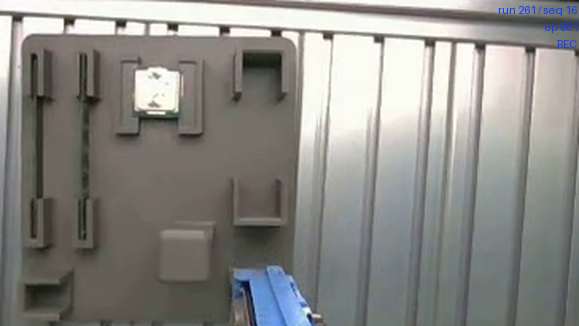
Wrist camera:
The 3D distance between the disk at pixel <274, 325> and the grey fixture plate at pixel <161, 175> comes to 31.4 cm.
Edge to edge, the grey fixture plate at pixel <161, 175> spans 20.6 cm.
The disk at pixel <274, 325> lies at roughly 17.2 cm from the camera.
